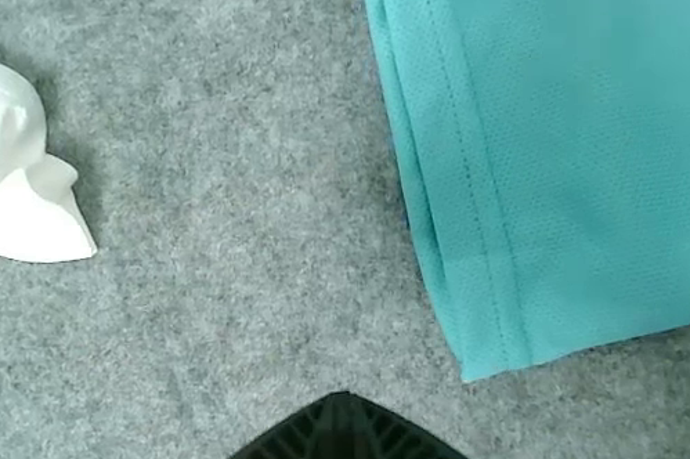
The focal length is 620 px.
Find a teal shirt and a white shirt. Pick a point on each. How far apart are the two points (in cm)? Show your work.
Teal shirt: pixel (613, 152), depth ≈ 16.8 cm
White shirt: pixel (2, 165), depth ≈ 16.5 cm
Difference in the image plane ≈ 16.3 cm
Depth difference = 16.8 − 16.5 = 0.3 cm
Total distance = √(difference in the image plane² + depth difference²) = √(16.3² + 0.3²) = 16.3 cm
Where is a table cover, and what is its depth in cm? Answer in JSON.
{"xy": [223, 318], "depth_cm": 19.0}
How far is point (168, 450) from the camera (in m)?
0.20
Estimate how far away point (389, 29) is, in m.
0.17
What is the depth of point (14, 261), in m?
0.19
